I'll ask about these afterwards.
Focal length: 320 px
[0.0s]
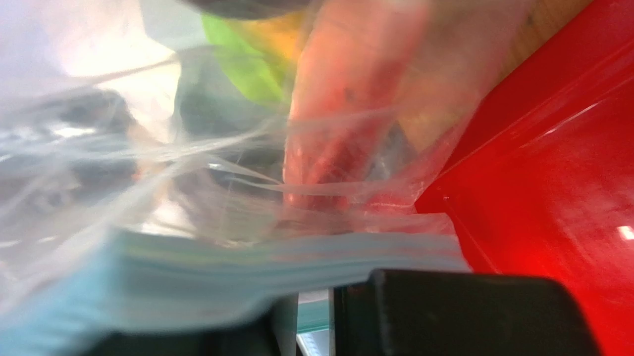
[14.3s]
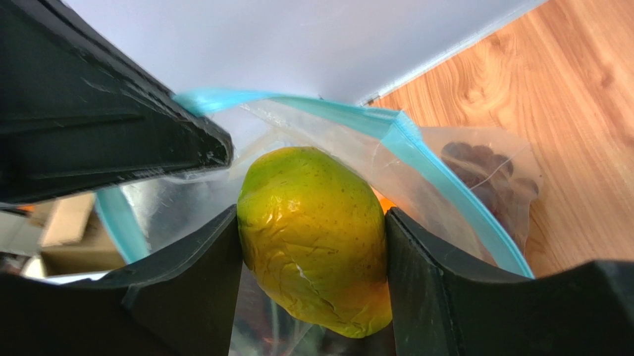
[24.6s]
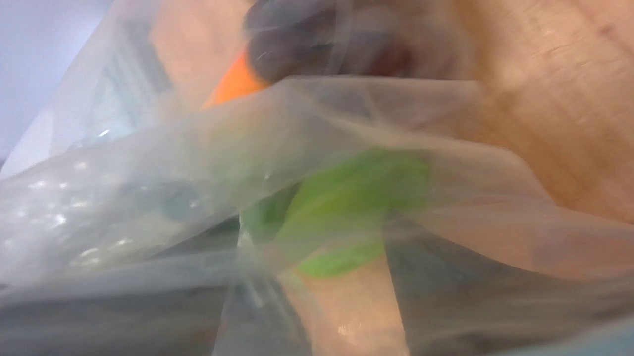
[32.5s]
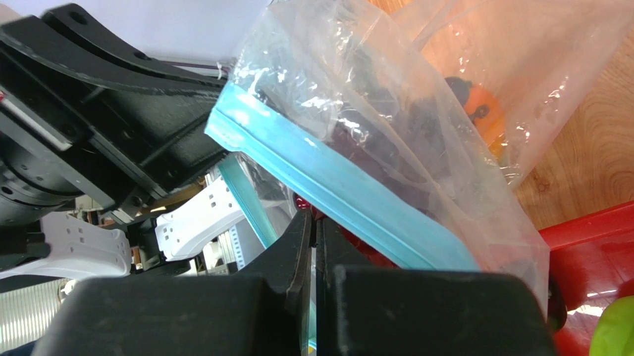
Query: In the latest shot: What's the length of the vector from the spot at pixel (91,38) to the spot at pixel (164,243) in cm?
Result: 33.2
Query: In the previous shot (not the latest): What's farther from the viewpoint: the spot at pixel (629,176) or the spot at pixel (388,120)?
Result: spot at pixel (388,120)
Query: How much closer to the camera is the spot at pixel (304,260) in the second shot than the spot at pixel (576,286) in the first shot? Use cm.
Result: 5.9
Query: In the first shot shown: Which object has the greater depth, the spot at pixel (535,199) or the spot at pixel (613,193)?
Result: spot at pixel (535,199)
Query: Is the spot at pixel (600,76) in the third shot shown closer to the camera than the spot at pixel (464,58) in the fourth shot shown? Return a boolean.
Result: True
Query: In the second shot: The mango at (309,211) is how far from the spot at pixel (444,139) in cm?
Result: 25.9
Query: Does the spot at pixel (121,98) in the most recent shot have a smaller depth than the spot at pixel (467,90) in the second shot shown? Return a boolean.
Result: True
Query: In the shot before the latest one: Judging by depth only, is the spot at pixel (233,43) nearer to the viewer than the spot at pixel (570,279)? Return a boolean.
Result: False
